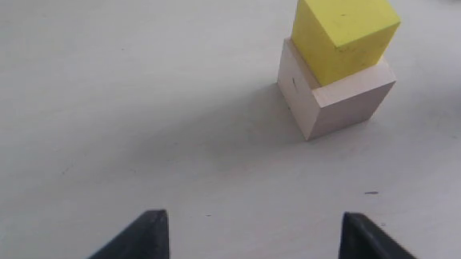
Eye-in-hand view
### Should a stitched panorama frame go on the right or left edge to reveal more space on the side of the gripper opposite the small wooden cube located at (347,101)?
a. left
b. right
a.

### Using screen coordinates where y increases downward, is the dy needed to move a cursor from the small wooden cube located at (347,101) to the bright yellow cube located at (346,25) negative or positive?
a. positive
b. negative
b.

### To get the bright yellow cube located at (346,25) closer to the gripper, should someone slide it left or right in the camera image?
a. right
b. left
b.

